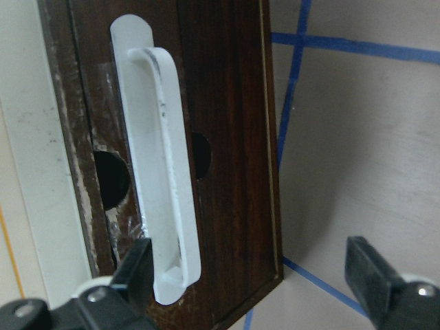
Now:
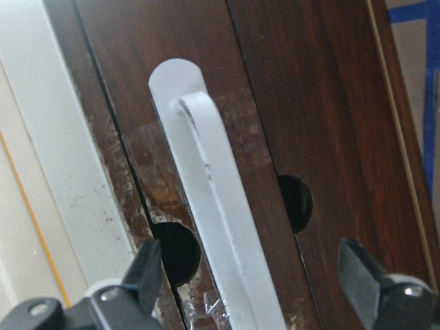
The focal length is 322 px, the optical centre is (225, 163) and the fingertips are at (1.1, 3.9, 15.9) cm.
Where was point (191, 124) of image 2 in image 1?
[155, 69]
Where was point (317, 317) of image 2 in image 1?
[204, 246]
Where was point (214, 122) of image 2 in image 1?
[172, 73]
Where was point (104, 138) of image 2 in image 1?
[65, 64]
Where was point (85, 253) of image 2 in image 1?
[26, 168]
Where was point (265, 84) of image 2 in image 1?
[192, 58]
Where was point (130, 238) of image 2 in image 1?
[74, 160]
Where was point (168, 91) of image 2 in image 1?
[126, 39]
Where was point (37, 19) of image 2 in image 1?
out of view
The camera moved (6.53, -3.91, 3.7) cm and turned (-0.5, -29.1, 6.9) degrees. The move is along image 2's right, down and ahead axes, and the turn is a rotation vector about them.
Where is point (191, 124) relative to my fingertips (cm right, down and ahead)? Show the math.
In image 1: (155, 69)
Lens distortion: small
With the camera's turn undone = (155, 69) rotated by (0.5, 29.1, -6.9) degrees = (311, 64)
Disparity in x = 311 - 191 = 120 px
Pixels from centre = 311 - 225 = 86 px
Depth = (focal length · move right - pixels from centre · move ahead) / disparity = (322 · 6.53 - 86 · 3.7) / 120 = (2102.66 - 318.2) / 120 = 1784.46 / 120 = 14.9 cm
Right of the camera = (x - centre x) · depth / focal length = (191 - 225) · 14.9 / 322 = -1.6 cm
Down from the camera = (y - centre y) · depth / focal length = (124 - 163) · 14.9 / 322 = -1.8 cm
Offset = (right, down, depth) - fingertips = (-1.6, -1.8, 14.9) - (1.1, 3.9, 15.9) = (-2.7, -5.7, -1.0) cm
Would closing now pinch that exact spot? no
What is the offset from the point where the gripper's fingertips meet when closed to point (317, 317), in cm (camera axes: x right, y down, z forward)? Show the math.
In image 1: (204, 246)
Lens distortion: small
With the camera's turn undone = (204, 246) rotated by (0.5, 29.1, -6.9) degrees = (389, 244)
Disparity in y = 244 - 317 = -73 px
Pixels from centre = 244 - 163 = 81 px
Depth = (focal length · move down - pixels from centre · move ahead) / disparity = (322 · (-3.91) - 81 · 3.7) / (-73) = (-1259.02 - 299.7) / (-73) = -1558.72 / (-73) = 21.4 cm
Right of the camera = (x - centre x) · depth / focal length = (317 - 225) · 21.4 / 322 = 6.1 cm
Down from the camera = (y - centre y) · depth / focal length = (317 - 163) · 21.4 / 322 = 10.2 cm
Offset = (right, down, depth) - fingertips = (6.1, 10.2, 21.4) - (1.1, 3.9, 15.9) = (5.0, 6.3, 5.5) cm
Would closing now pinch that exact spot? no
